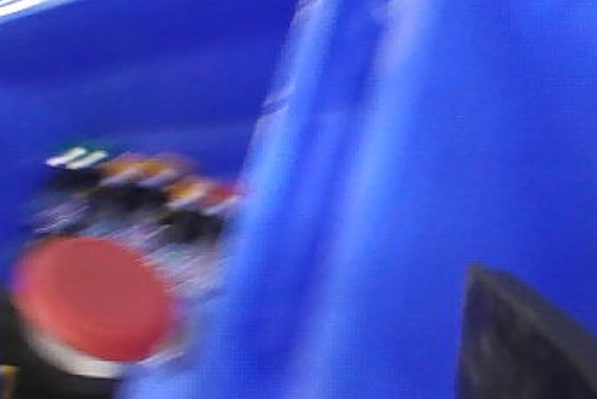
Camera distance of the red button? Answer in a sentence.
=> I'd say 183 millimetres.
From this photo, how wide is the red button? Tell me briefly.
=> Looks like 37 millimetres.
